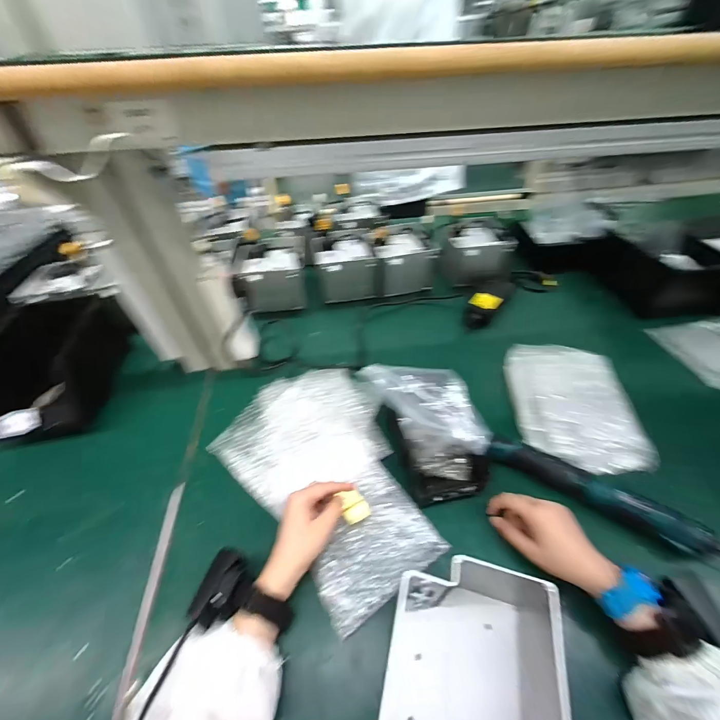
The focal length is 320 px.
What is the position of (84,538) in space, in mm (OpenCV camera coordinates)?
(-371, 241, 438)

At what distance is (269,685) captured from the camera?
0.969 ft

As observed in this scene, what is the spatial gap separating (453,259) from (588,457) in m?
0.539

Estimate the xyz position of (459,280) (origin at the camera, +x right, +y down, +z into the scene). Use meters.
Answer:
(0.253, -0.204, 0.828)

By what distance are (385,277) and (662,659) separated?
68.4cm

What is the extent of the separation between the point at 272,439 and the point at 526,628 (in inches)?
15.00

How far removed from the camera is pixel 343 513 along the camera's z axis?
1.315 ft

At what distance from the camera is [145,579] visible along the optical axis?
0.392 meters

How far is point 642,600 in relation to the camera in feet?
1.041

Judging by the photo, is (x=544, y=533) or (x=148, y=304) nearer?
(x=544, y=533)

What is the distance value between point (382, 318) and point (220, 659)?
0.614m

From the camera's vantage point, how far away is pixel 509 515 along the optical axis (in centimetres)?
40.8

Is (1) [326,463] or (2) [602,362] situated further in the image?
(2) [602,362]

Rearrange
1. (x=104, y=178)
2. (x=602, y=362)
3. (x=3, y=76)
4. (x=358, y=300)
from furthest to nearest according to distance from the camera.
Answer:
(x=358, y=300)
(x=602, y=362)
(x=104, y=178)
(x=3, y=76)

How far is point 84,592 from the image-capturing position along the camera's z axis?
0.395 metres

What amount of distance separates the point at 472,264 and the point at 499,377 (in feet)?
1.162

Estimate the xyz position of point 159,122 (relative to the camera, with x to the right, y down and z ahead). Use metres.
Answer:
(-0.171, -0.202, 0.277)

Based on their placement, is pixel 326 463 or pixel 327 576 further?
pixel 326 463

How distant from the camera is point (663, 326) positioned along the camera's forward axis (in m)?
0.808

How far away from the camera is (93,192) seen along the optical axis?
1.272 feet

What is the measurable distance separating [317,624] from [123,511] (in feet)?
1.040

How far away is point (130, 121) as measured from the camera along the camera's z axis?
10.64 inches

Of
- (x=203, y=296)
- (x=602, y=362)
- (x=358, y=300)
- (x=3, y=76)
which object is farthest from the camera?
(x=358, y=300)
